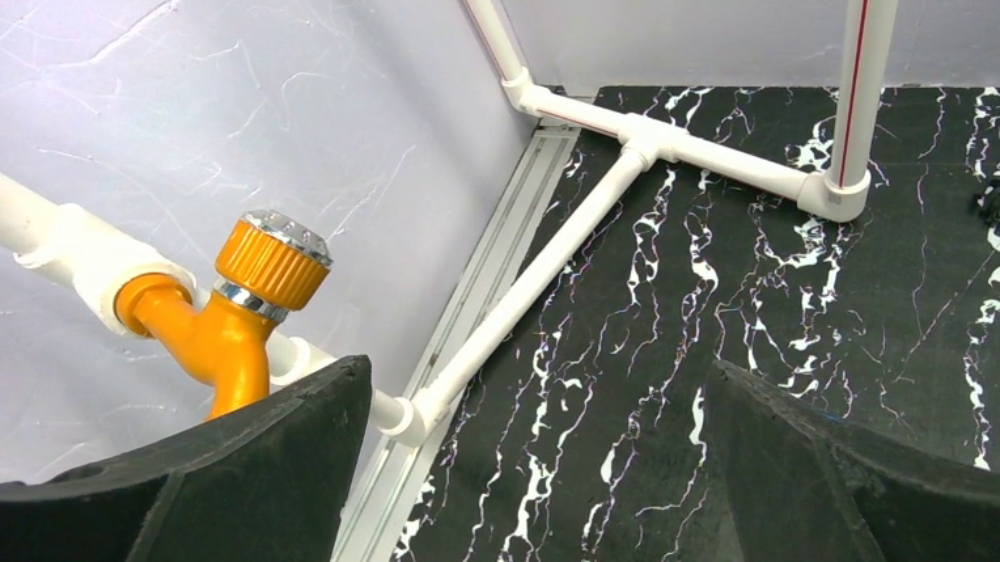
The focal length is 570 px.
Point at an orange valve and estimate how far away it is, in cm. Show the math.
Position in the image: (275, 258)
Endpoints: (176, 358), (312, 233)
Apparent span = sqrt((312 - 176)^2 + (358 - 233)^2) = 185 px
Physical span: about 7.0 cm
Distance from the camera = focal length * physical span / apparent span = 570 * 7.0 / 185 = 21.6 cm
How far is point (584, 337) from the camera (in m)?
0.502
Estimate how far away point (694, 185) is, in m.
0.547
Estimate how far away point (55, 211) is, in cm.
23.6
